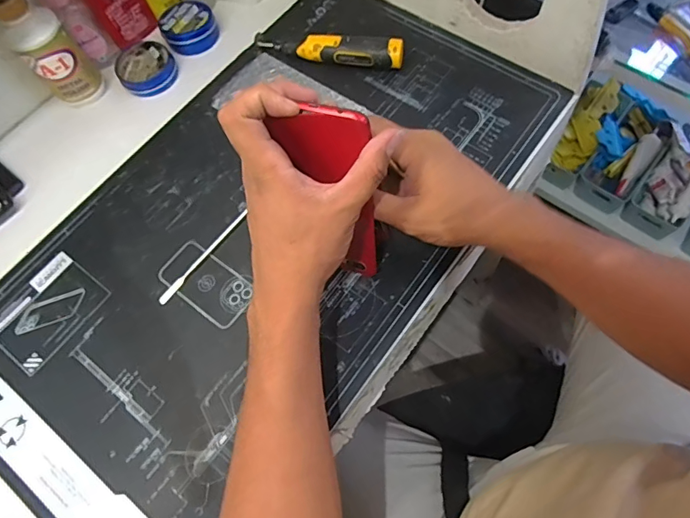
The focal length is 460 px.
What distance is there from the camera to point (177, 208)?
46.7 cm

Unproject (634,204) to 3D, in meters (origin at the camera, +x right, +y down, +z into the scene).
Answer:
(0.565, -0.106, 0.853)

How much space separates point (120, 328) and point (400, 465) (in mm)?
325

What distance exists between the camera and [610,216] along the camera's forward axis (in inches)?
35.18

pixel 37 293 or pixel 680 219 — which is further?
pixel 680 219

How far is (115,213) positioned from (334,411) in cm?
29.2

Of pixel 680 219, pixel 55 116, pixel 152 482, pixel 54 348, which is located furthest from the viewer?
pixel 680 219

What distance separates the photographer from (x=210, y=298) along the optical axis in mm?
425

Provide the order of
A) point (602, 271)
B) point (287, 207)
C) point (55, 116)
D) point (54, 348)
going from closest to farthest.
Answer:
1. point (287, 207)
2. point (602, 271)
3. point (54, 348)
4. point (55, 116)

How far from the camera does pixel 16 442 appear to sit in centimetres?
39.3

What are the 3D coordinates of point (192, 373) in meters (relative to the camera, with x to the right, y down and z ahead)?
(-0.128, 0.097, 0.401)

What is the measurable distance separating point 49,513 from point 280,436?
0.706ft

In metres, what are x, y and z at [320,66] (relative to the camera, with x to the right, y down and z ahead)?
(-0.026, -0.212, 0.507)

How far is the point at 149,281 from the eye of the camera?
0.442 meters

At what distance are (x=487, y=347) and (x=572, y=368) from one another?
1.808 ft

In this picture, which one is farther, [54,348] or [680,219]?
[680,219]

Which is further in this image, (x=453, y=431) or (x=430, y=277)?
(x=453, y=431)

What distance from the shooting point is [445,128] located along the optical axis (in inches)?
18.42

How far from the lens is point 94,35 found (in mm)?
512

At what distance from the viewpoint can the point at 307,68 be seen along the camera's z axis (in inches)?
19.92

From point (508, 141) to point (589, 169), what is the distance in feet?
1.856

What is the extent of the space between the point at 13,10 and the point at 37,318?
11.03 inches

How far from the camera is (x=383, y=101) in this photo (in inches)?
19.19
